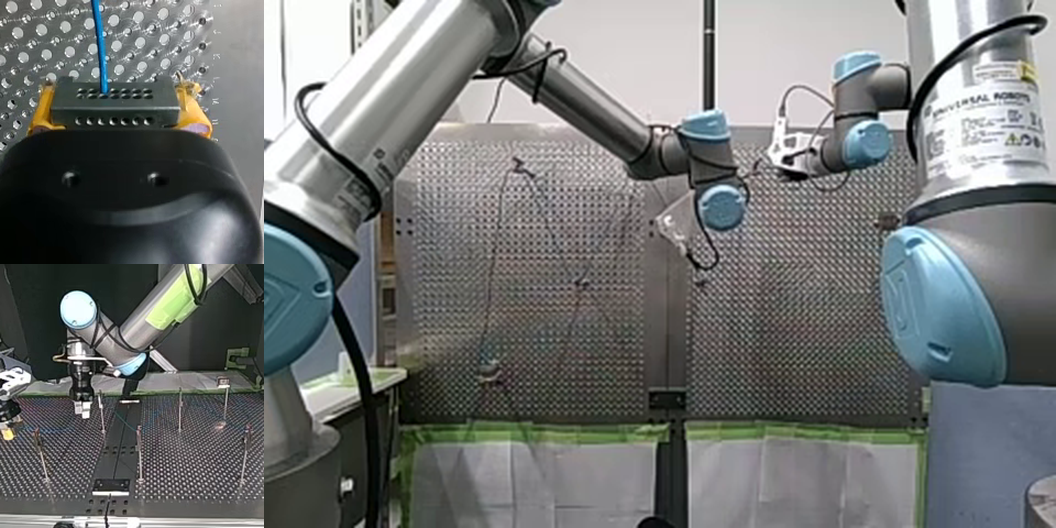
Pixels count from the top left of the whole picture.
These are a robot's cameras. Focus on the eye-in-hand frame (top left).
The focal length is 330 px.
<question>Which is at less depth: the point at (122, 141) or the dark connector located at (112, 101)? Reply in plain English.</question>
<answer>Looking at the point at (122, 141) and the dark connector located at (112, 101), the camera sits closer to the point at (122, 141).</answer>
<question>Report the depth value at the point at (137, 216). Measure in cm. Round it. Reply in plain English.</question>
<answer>From the lens, the point at (137, 216) is about 7 centimetres away.</answer>
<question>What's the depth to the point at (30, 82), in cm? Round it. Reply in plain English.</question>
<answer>From the viewpoint of this photo, the point at (30, 82) is 29 centimetres away.</answer>
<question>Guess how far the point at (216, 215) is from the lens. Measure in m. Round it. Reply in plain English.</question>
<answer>In camera coordinates, the point at (216, 215) has a depth of 0.08 metres.</answer>
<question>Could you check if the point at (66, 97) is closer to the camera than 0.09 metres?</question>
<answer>no</answer>
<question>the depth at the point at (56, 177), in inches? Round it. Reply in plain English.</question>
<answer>Along the camera's viewing axis, the point at (56, 177) is 3 inches out.</answer>
